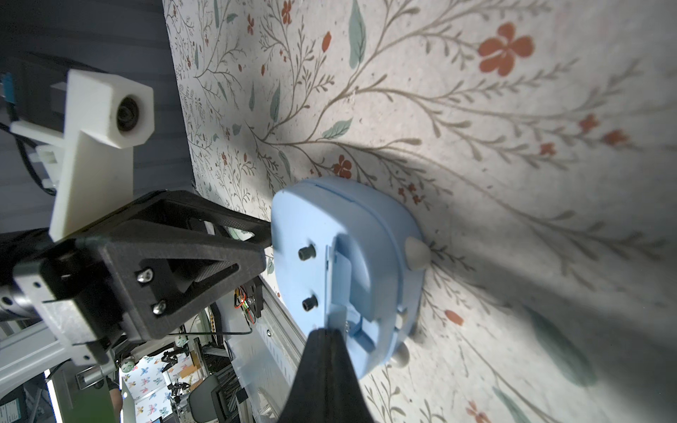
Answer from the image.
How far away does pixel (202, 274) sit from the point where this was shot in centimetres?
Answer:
15.7 cm
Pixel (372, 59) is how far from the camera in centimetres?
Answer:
11.6 cm
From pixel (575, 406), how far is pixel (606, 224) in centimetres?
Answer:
6.3 cm
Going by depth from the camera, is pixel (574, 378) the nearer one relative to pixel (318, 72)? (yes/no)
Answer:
yes
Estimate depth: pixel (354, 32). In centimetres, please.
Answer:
12.0 cm
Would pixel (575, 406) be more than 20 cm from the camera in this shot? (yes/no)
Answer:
no
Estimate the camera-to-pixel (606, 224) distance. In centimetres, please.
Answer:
6.8 cm
